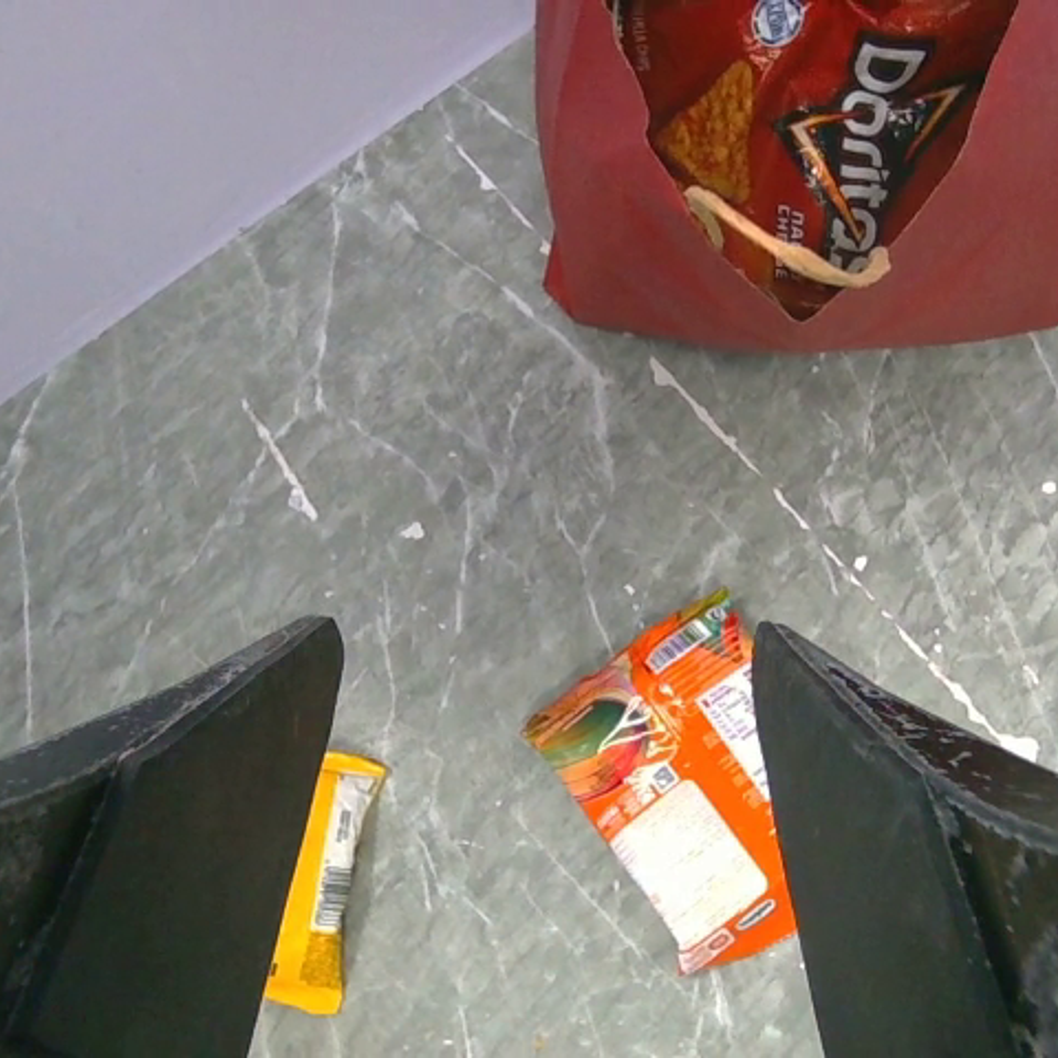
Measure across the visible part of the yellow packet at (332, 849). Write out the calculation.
Physical size ≈ 12.8 cm
Opposite edges: (301, 1008), (352, 756)
Apparent size = √((352 − 301)² + (1008 − 756)²) = 257 px
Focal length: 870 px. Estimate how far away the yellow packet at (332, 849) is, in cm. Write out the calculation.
Distance = focal length × physical size ÷ apparent size = 870 × 12.8 ÷ 257 = 43.3 cm
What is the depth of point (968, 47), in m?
0.39
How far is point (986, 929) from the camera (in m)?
0.06
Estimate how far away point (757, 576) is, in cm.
48.4
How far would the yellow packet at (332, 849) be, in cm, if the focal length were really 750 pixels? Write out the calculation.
Distance = focal length × physical size ÷ apparent size = 750 × 12.8 ÷ 257 = 37.4 cm
